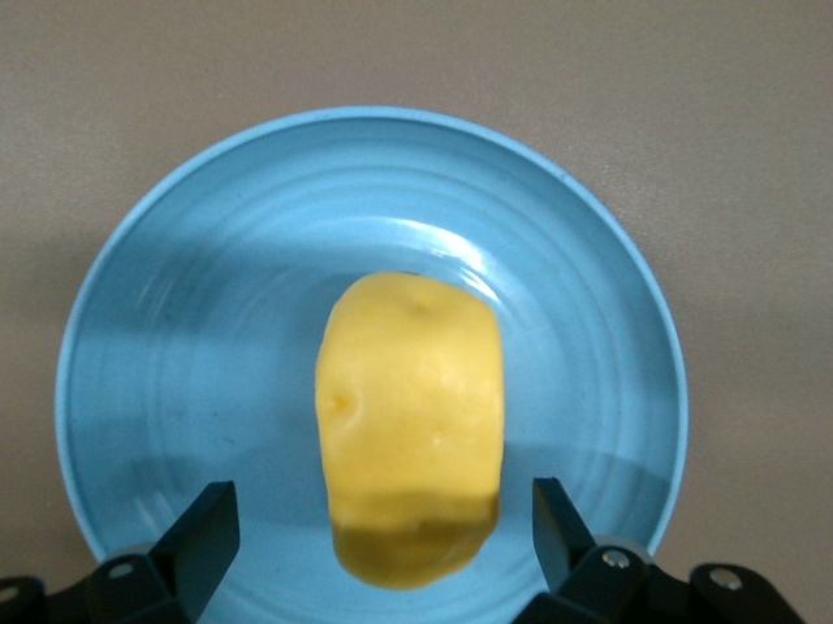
Would the centre of the photo get closer to the plate at column 169, row 352 if the plate at column 169, row 352 were nudged slightly rightward?
1) no
2) yes
Answer:
2)
If something struck the plate at column 169, row 352 on its right as seen in the photo, would the plate at column 169, row 352 move toward the edge or the middle of the frame?
1) the middle
2) the edge
Answer:
2)
